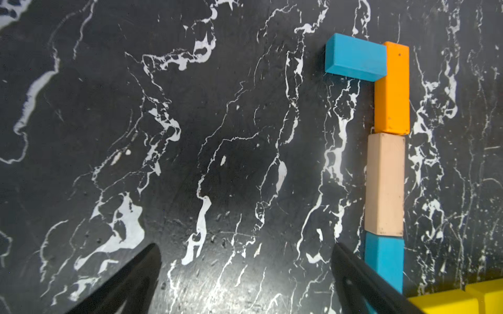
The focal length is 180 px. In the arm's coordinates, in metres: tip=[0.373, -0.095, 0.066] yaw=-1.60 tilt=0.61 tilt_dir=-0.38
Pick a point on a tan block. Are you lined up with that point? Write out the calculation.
Tan block: at (386, 145)
Going straight down, the gripper lands at: (231, 223)
Gap right in the picture ≈ 0.147 m
Gap up in the picture ≈ 0.062 m
Picture right, in the arm's axes = (cos(yaw), sin(yaw)) = (cos(-1.60), sin(-1.60)) = (-0.029, -1.000)
Picture up, in the arm's axes = (-sin(yaw), cos(yaw)) = (1.000, -0.029)
Move = gap right · picture right + gap up · picture up = 0.147 · (-0.029, -1.000) + 0.062 · (1.000, -0.029) = (0.058, -0.149) m
New position = tip + move = (0.373, -0.095) + (0.058, -0.149) = (0.431, -0.244) m
Distance to move = √(0.058² + (-0.149)²) = 0.160 m
Lined up (within 0.02 m)? 0.160 ≥ 0.02, so no
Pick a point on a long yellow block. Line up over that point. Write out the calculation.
Long yellow block: at (454, 301)
Going straight down, the gripper lands at: (231, 223)
Gap right in the picture ≈ 0.218 m
Gap up in the picture ≈ -0.080 m
Picture right, in the arm's axes = (cos(yaw), sin(yaw)) = (cos(-1.60), sin(-1.60)) = (-0.029, -1.000)
Picture up, in the arm's axes = (-sin(yaw), cos(yaw)) = (1.000, -0.029)
Move = gap right · picture right + gap up · picture up = 0.218 · (-0.029, -1.000) + (-0.080) · (1.000, -0.029) = (-0.086, -0.216) m
New position = tip + move = (0.373, -0.095) + (-0.086, -0.216) = (0.287, -0.311) m
Distance to move = √((-0.086)² + (-0.216)²) = 0.232 m
Lined up before moving (within 0.02 m)? 0.232 ≥ 0.02, so no
